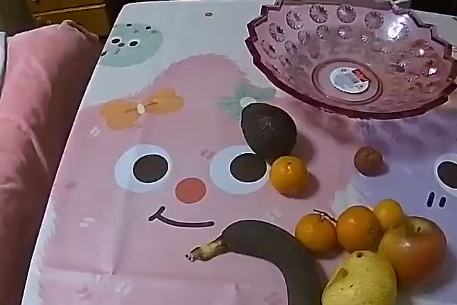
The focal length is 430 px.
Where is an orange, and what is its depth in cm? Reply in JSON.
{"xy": [289, 175], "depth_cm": 43.6}
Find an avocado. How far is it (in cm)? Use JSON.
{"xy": [268, 130], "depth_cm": 44.9}
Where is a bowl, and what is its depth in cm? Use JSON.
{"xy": [351, 57], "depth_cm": 58.6}
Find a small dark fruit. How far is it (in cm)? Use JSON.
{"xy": [367, 159], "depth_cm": 45.6}
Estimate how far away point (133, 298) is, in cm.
39.5
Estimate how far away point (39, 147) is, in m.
0.73
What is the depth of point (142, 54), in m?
0.60
